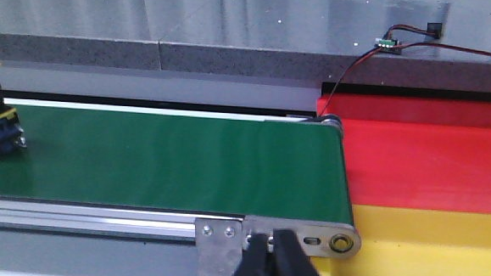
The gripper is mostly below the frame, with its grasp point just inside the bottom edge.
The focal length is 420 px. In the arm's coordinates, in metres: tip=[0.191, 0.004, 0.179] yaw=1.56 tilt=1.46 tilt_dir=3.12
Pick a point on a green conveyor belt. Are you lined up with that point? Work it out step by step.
Green conveyor belt: pixel (221, 166)
Going straight down, the gripper lands: below the image
Error right in the image ~ -0.040 m
Error up in the image ~ 0.212 m
Image right, in the arm's axes = (cos(yaw), sin(yaw)) = (cos(1.56), sin(1.56)) = (0.011, 1.000)
Image up, in the arm's axes = (-sin(yaw), cos(yaw)) = (-1.000, 0.011)
Move = error right * image right + error up * image up = -0.040 * (0.011, 1.000) + 0.212 * (-1.000, 0.011) = (-0.212, -0.038) m
Goal = tip + move = (0.191, 0.004) + (-0.212, -0.038) = (-0.021, -0.034) m
Length of the move = sqrt((-0.212)**2 + (-0.038)**2) = 0.215 m
Lined up (within 0.02 m)? 0.215 >= 0.02, so no
